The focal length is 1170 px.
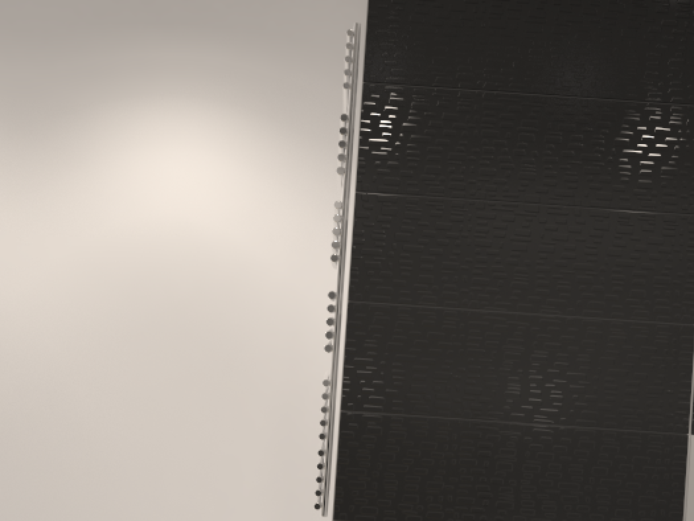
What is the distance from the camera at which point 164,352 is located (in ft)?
13.7

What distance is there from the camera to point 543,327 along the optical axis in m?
2.98

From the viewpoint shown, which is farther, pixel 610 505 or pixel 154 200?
pixel 154 200

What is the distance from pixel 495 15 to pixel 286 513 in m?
1.99

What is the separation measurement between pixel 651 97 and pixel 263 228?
5.33ft

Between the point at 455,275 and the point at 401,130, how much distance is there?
40cm

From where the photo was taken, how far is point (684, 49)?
9.88 feet

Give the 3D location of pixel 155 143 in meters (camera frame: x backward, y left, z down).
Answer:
(-4.20, 0.68, -0.42)

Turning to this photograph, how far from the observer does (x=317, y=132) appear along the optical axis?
4.20 m

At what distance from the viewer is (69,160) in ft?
13.8

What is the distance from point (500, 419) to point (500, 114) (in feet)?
2.56

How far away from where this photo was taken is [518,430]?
2.97 meters

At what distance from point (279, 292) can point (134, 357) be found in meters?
0.57

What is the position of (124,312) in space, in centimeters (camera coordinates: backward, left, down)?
(-418, 79, 19)

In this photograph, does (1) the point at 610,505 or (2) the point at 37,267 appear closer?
(1) the point at 610,505

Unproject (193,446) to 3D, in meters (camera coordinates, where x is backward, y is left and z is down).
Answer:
(-4.15, 0.55, 0.66)

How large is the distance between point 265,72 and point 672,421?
1.99 m

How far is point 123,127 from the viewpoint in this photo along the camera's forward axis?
13.8 feet

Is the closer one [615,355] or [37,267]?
[615,355]

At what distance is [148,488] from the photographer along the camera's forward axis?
414 centimetres

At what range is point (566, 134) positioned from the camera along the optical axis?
9.85 ft
